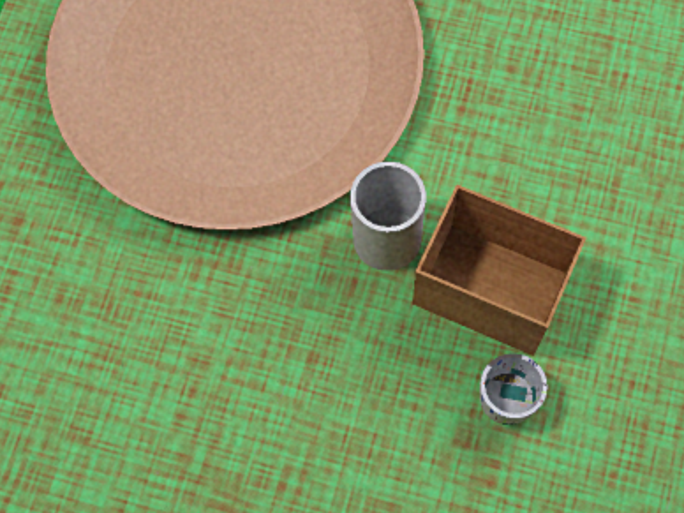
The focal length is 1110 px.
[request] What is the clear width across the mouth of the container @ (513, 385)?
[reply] 3.7 centimeters
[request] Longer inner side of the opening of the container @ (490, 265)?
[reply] 8.5 centimeters
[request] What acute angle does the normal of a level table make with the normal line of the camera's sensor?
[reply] 20°
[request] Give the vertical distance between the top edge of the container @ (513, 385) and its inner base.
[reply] 3.3 centimeters
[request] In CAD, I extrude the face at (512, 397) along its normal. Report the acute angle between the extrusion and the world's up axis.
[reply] 0°
